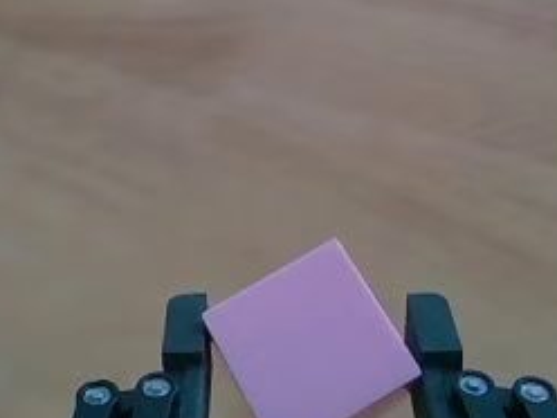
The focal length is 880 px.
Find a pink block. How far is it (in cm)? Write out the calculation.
Location: (306, 340)
Edges: (269, 274), (350, 417)
Size in the image = sqrt((350 - 269)**2 + (417 - 274)**2) = 164 px
Real size ~ 3.0 cm
Distance = focal length * real size / size in the image = 880 * 3.0 / 164 = 16.1 cm
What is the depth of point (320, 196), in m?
0.271
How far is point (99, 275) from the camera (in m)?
0.266
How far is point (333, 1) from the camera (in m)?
0.311
